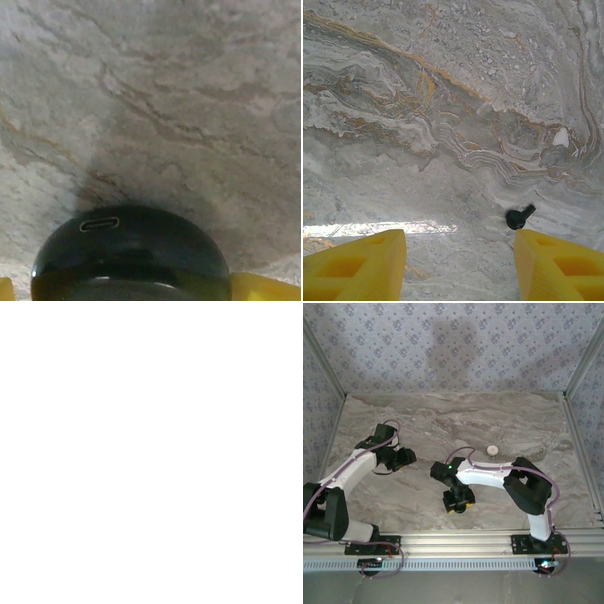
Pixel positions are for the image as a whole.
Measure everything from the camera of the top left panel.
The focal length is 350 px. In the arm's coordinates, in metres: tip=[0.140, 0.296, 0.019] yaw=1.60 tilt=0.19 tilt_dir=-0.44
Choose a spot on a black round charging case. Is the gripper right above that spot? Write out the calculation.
Black round charging case: at (132, 280)
Going straight down, the gripper lands at: (120, 292)
Offset right in the image ≈ 0.004 m
Offset up in the image ≈ 0.022 m
Image right, in the arm's axes = (cos(yaw), sin(yaw)) = (cos(1.60), sin(1.60)) = (-0.029, 1.000)
Image up, in the arm's axes = (-sin(yaw), cos(yaw)) = (-1.000, -0.029)
Move = offset right × image right + offset up × image up = 0.004 × (-0.029, 1.000) + 0.022 × (-1.000, -0.029) = (-0.022, 0.003) m
New position = tip + move = (0.140, 0.296) + (-0.022, 0.003) = (0.118, 0.299) m
Distance to move = √((-0.022)² + 0.003²) = 0.022 m
Lined up (within 0.02 m)? 0.022 ≥ 0.02, so no
